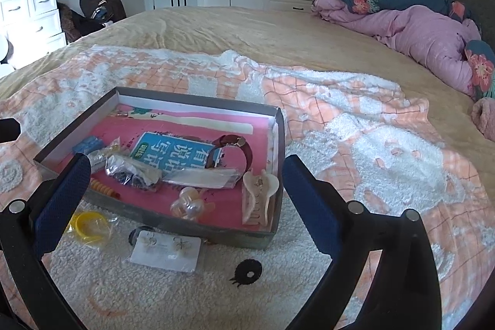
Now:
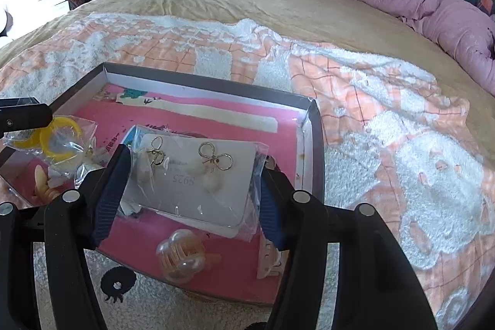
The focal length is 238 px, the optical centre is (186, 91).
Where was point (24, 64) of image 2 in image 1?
[40, 88]
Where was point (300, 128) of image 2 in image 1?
[270, 130]
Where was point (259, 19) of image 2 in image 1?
[240, 49]
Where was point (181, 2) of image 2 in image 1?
[173, 36]
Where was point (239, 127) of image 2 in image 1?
[223, 131]
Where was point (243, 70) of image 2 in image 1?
[226, 91]
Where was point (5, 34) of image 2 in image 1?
[6, 62]
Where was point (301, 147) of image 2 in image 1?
[271, 143]
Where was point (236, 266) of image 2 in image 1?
[227, 219]
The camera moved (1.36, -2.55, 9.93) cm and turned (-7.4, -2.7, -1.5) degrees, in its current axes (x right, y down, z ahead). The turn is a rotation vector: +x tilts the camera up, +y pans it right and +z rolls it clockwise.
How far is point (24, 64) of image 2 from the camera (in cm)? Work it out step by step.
In image 1: (40, 88)
Lens distortion: too large to triangulate
Depth ≈ 44.8 cm
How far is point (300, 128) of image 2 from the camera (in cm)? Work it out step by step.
In image 1: (270, 130)
Lens distortion: too large to triangulate
Depth ≈ 26.4 cm
